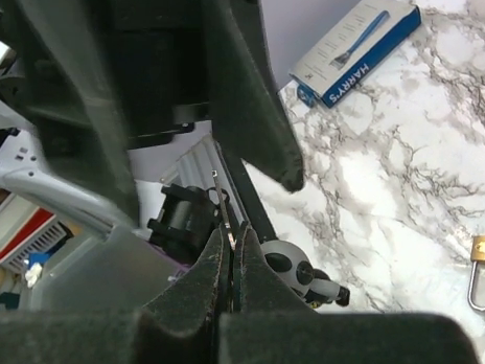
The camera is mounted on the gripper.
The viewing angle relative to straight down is 51°.
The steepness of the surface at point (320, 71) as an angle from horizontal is 1°.
